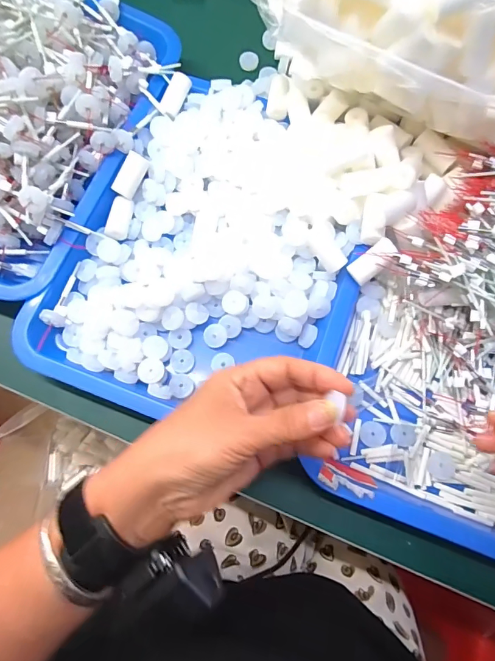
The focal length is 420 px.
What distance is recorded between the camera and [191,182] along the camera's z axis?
1.285ft

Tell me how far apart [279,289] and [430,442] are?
0.176 m

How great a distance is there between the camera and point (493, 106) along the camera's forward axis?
1.039ft

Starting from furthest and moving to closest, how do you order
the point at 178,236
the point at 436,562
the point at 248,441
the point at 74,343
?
the point at 178,236
the point at 74,343
the point at 436,562
the point at 248,441

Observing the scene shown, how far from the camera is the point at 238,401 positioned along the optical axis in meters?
0.254

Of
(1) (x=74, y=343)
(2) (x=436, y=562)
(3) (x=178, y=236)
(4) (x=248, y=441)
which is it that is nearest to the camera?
(4) (x=248, y=441)

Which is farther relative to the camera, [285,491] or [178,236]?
[178,236]

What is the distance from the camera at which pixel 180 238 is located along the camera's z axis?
0.397 meters

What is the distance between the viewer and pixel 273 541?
1.415 ft

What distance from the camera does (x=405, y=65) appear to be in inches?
11.99

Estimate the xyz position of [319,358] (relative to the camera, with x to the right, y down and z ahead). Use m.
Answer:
(0.059, 0.022, 0.341)

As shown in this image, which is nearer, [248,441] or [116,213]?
[248,441]

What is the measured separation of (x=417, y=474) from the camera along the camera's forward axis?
13.35 inches

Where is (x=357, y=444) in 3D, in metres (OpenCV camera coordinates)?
(0.090, 0.094, 0.347)

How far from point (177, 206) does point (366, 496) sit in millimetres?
298

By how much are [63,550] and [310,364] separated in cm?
17.4

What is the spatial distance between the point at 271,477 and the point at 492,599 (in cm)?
16.9

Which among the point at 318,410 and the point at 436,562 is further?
the point at 436,562

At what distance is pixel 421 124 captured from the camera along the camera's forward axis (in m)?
0.375

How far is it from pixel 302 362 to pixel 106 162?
0.890 feet

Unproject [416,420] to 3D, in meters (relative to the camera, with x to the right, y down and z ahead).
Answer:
(0.142, 0.075, 0.353)

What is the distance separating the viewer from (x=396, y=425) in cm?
35.0

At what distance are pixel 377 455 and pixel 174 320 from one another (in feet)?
0.665
